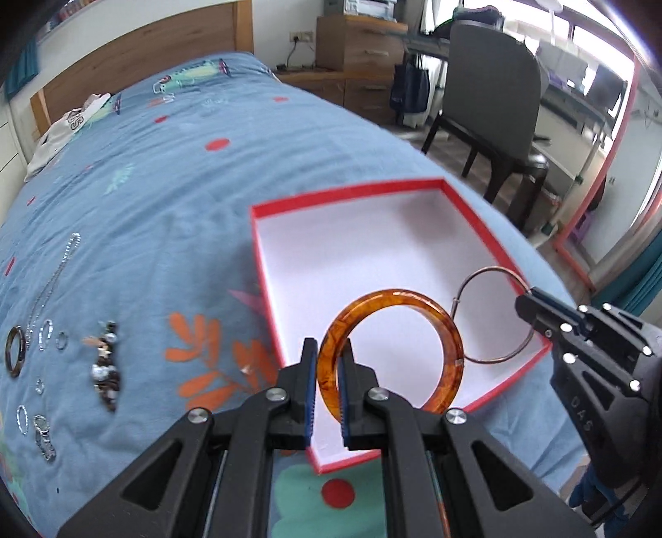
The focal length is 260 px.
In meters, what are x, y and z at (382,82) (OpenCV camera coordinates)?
(0.366, -1.308, 1.297)

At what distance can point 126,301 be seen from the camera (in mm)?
185

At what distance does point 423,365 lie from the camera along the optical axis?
0.17 metres

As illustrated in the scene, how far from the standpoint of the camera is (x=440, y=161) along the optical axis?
1.32 meters

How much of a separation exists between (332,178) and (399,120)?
1.74 m

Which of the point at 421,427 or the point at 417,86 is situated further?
the point at 417,86

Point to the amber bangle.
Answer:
(389, 352)

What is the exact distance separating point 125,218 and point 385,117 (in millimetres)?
1819

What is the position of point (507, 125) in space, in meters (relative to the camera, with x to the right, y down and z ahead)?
(0.584, -0.498, 0.559)

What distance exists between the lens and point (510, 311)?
189mm

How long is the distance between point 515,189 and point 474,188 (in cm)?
46.1

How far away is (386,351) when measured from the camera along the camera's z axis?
180 mm

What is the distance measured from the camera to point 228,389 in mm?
156

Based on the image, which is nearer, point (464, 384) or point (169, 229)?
point (464, 384)

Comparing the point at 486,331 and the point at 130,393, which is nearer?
the point at 130,393

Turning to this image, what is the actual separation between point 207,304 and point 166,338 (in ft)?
0.15

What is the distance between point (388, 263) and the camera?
22.4cm

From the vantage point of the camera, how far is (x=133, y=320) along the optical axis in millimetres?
176

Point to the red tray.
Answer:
[265,253]
